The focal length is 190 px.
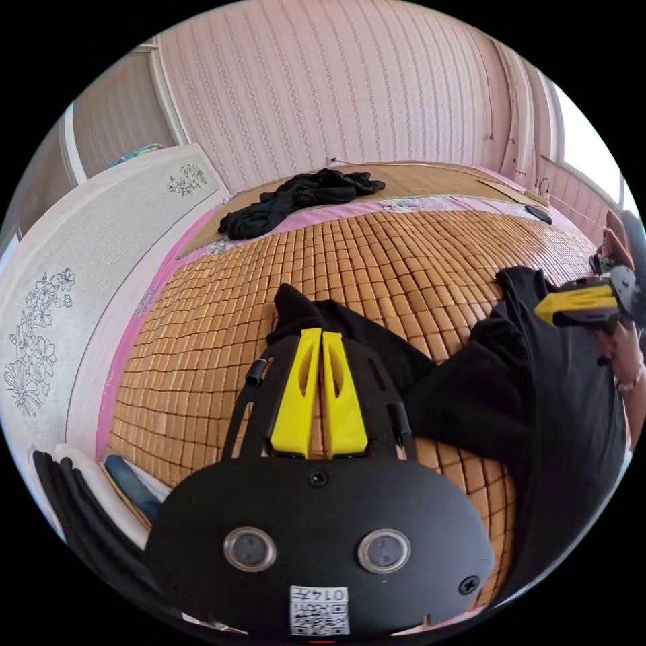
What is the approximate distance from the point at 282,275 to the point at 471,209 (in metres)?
0.65

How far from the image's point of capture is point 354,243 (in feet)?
1.29

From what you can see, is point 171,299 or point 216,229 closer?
point 171,299

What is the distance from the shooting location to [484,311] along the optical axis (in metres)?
0.23

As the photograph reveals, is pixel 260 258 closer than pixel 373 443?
No

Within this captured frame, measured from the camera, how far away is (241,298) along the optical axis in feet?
1.18

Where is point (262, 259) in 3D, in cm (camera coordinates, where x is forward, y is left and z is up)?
(43.5, 15.8, 17.5)

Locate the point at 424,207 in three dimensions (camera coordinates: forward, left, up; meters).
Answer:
(0.474, -0.312, 0.384)

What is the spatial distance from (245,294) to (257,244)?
224 mm

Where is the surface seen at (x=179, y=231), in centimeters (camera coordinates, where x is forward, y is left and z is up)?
(72.7, 76.3, 51.4)

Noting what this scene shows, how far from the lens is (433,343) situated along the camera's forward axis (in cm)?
22.1

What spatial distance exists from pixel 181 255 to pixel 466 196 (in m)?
1.21

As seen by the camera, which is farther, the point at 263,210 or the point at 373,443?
the point at 263,210

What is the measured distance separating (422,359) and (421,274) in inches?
6.54

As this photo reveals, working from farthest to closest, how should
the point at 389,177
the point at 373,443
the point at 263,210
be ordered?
the point at 389,177, the point at 263,210, the point at 373,443

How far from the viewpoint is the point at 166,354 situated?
0.32 m

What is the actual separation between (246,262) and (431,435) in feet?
1.67

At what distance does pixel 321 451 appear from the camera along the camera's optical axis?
18.3cm

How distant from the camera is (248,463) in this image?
4.8 centimetres

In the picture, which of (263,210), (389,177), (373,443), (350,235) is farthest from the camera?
(389,177)

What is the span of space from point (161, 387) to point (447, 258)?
60.5cm

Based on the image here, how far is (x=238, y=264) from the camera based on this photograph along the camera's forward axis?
1.473 ft

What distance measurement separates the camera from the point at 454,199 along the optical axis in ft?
1.66
